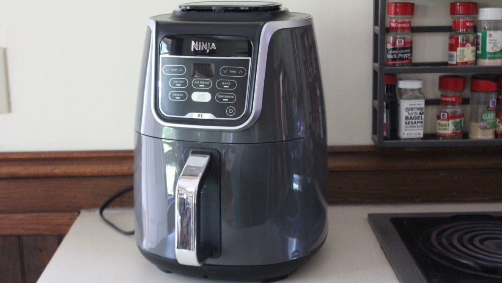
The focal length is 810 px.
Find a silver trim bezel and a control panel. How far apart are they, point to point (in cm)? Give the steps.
Silver trim bezel: at (258, 76), depth ≈ 105.8 cm
Control panel: at (203, 87), depth ≈ 107.2 cm
Difference across the image ≈ 7.5 cm
Depth difference = 107.2 − 105.8 = 1.4 cm
Straight-line distance = √(difference across the image² + depth difference²) = √(7.5² + 1.4²) = 7.6 cm
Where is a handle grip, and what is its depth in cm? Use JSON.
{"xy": [190, 212], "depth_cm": 103.3}
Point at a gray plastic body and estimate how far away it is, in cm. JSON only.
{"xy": [242, 158], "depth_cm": 107.2}
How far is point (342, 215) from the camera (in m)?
1.376
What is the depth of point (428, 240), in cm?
122.6
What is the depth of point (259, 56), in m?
1.057
